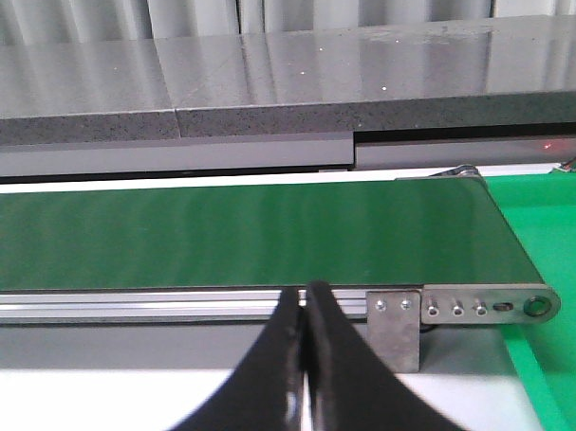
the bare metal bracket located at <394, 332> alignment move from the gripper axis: Right by 6 centimeters, then down by 12 centimeters
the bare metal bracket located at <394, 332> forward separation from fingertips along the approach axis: 16 centimeters
